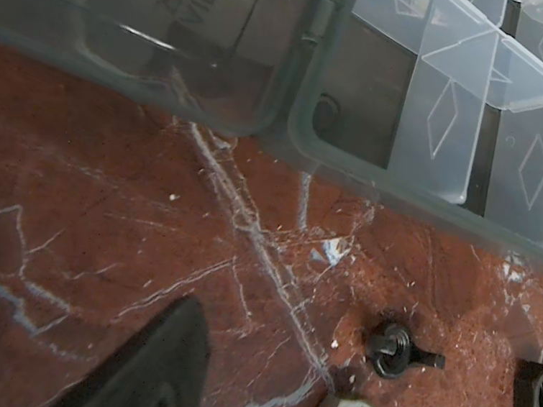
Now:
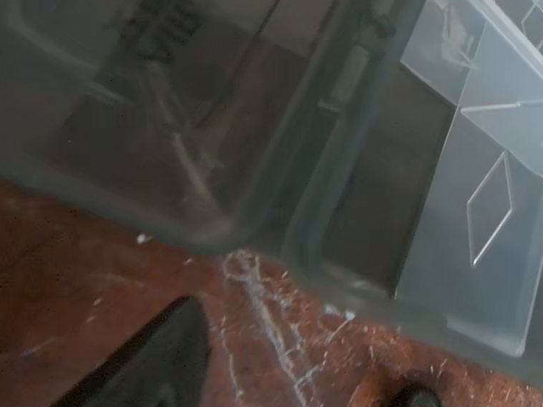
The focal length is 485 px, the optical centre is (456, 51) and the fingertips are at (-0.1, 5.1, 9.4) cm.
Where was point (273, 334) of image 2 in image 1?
[272, 272]
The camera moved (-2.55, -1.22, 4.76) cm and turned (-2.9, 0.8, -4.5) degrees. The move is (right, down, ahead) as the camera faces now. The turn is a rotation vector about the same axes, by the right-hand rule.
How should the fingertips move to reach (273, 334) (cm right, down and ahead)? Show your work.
Same point in image 1: (272, 272)
Lens distortion: small
Corrected for the turn = (272, 272) rotated by (2.9, -0.8, 4.5) degrees = (253, 229)
Shift in y = 229 - 334 = -105 px
Pixels from centre = 229 - 51 = 178 px
Depth = (focal length * move down - pixels from centre * move ahead) / shift = (485 * (-1.22) - 178 * 4.76) / (-105) = (-591.7 - 847.28) / (-105) = -1438.98 / (-105) = 13.7 cm
Right of the camera ~ -5.2 cm
Down from the camera ~ 7.5 cm
From the fingertips = (right, down, depth) - fingertips = (-5.2, 7.5, 13.7) - (-0.1, 5.1, 9.4) = (-5.1, 2.4, 4.3) cm
Between the fingers? no
